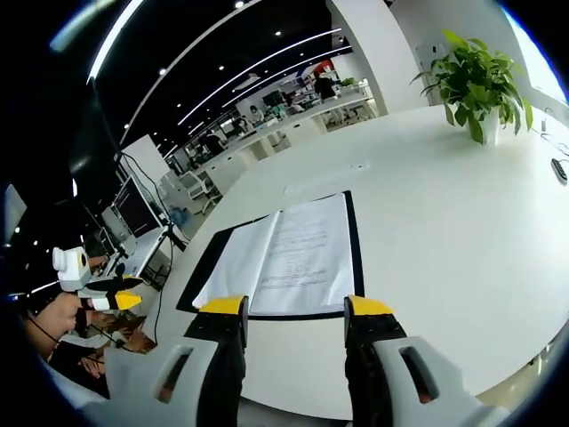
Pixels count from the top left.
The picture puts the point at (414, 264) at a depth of 23.5 centimetres.
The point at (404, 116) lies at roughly 75.8 centimetres from the camera.
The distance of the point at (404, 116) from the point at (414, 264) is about 89.8 centimetres.
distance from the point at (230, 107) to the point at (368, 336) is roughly 663.2 centimetres
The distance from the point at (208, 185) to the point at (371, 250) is 342.1 centimetres.
